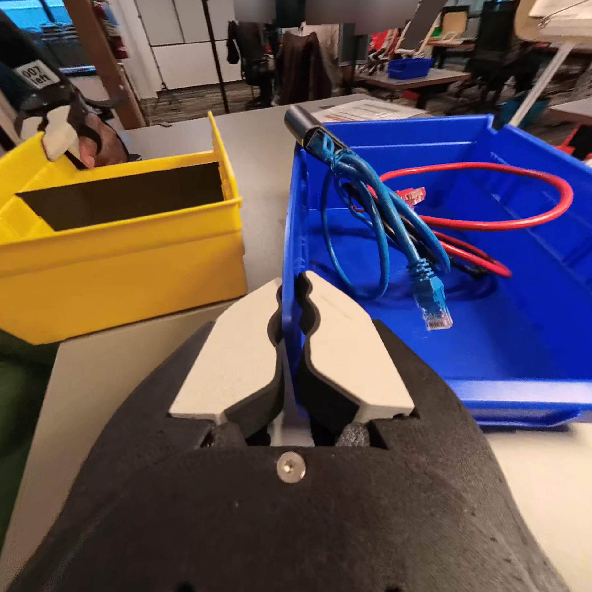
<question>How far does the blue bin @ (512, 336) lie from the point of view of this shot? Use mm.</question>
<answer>approximately 204 millimeters</answer>
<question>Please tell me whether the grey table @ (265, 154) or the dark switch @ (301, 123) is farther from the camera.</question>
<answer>the grey table</answer>
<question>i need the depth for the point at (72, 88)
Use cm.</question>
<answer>approximately 35.1 centimeters</answer>
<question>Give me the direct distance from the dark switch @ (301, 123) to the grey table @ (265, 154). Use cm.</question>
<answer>approximately 34.1 centimeters</answer>
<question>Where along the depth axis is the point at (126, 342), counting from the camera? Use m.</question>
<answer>approximately 0.220 meters</answer>
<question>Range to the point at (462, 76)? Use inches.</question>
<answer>approximately 79.9 inches</answer>
